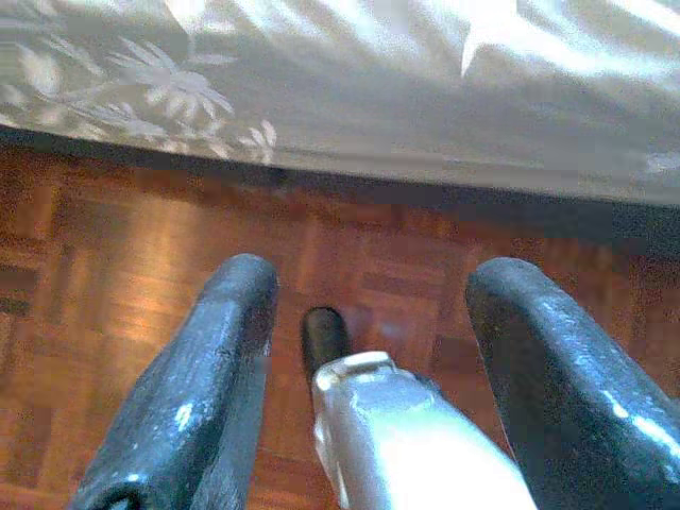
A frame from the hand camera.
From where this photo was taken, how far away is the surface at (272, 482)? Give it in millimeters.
I'd estimate 650 millimeters.
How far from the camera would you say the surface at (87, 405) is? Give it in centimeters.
Close to 65.6 centimeters.
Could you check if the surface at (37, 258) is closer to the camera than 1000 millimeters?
Yes
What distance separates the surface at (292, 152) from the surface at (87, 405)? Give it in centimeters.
The distance is about 52.9 centimeters.
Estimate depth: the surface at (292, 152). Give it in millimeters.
Close to 426 millimeters.
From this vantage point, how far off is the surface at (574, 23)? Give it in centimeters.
Roughly 26.0 centimeters from the viewpoint.
